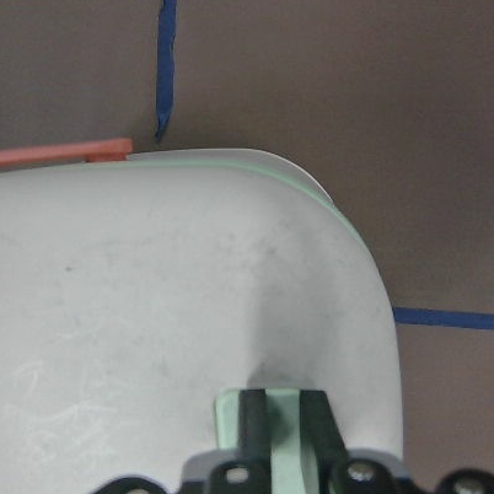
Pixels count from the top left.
Input: How far must the end effector travel sideways and vertically to aim directly at the button at pixel (226,413)? Use centimetres.
Output: left: 1.6, up: 0.3
Input: Guess how far the button at pixel (226,413) is from the lens. Use centimetres.
Output: 16.2
